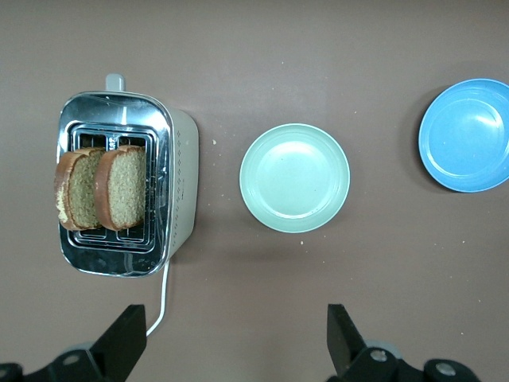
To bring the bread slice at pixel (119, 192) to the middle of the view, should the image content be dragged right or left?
right
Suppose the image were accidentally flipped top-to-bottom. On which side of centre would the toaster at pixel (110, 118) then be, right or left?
left
